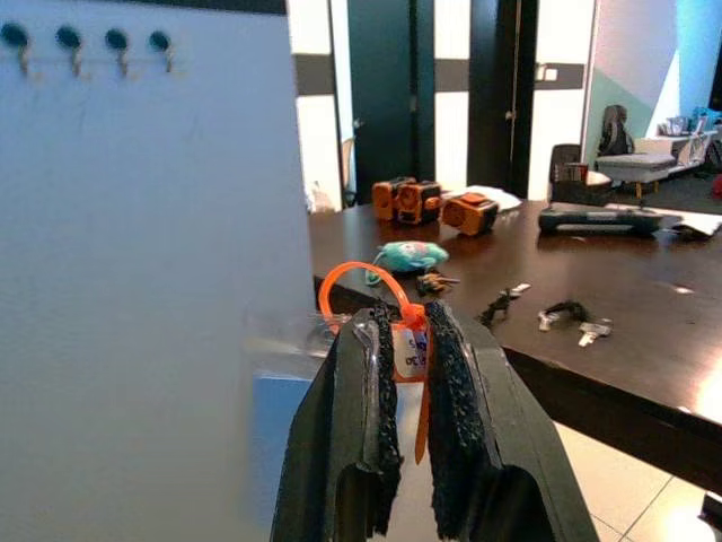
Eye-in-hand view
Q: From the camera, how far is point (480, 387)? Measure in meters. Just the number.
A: 0.078
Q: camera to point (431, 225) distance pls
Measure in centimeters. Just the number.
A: 102.8
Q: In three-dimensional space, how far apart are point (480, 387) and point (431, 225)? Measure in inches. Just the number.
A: 38.0
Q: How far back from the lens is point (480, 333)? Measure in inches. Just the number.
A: 3.7
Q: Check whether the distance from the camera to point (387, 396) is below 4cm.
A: No.
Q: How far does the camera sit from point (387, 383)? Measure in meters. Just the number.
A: 0.082
